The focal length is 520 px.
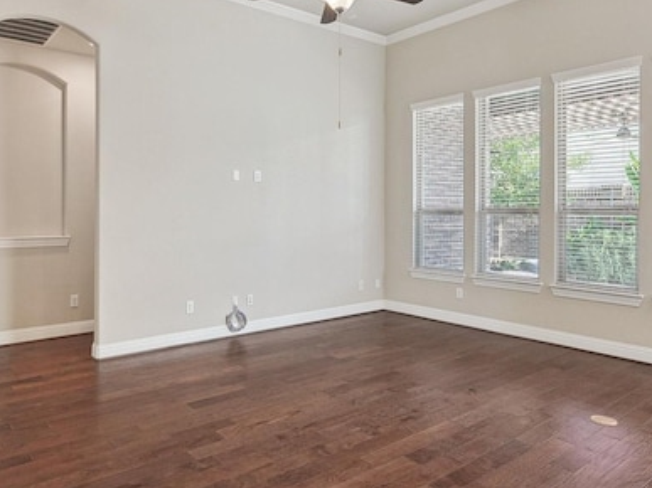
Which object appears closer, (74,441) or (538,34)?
(74,441)

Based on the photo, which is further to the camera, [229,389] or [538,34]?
[538,34]

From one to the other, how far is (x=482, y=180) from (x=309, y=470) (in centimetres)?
424

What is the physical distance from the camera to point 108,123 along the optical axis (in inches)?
174

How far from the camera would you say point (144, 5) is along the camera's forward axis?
4.58 metres

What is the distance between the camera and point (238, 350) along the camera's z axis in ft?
16.2

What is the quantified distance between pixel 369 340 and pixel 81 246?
3308 millimetres

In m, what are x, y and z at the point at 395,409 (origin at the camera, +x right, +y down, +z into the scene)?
(0.45, 1.10, 3.60)

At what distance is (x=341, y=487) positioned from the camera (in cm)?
260

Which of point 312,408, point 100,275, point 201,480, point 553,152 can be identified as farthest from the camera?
point 553,152

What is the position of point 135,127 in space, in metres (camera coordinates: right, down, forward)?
(-1.78, -1.09, 4.59)

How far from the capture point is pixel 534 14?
538 cm

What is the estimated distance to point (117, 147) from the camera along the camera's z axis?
14.7 ft

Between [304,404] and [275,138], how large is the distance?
10.2 ft

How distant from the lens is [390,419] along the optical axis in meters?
3.43

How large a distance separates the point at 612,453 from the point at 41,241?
5.22m

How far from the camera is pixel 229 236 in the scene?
5385 millimetres

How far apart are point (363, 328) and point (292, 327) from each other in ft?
2.61

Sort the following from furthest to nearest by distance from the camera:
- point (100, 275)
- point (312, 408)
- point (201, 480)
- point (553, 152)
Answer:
point (553, 152), point (100, 275), point (312, 408), point (201, 480)

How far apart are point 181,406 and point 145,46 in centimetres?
324

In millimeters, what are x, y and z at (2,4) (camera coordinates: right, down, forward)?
(-2581, -1913, 3775)

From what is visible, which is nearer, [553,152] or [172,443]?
[172,443]

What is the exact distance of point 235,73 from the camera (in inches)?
209
